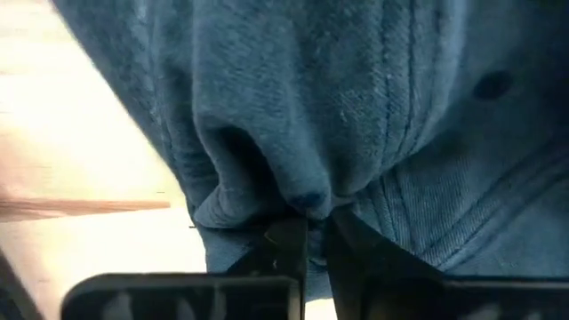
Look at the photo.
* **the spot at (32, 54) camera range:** 8.5 cm
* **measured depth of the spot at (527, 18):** 8.3 cm
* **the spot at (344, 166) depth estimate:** 9.3 cm
